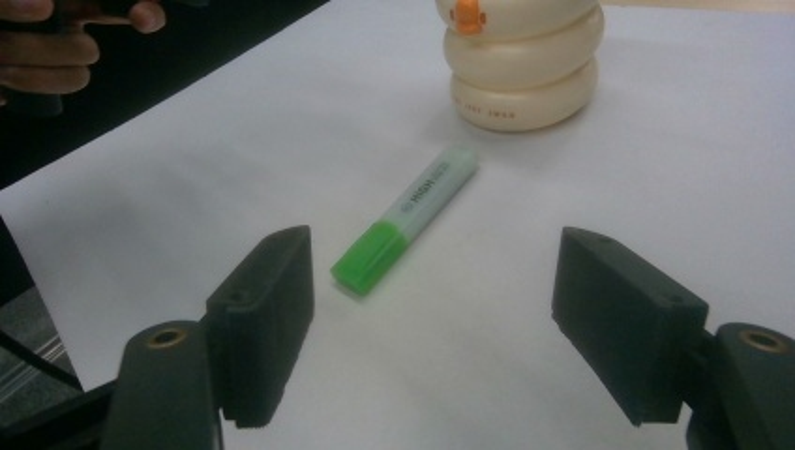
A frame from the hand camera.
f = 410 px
The green marker is approximately 0.9 inches in width.
The distance between the lens and the cream duck cup is 9.5 inches.
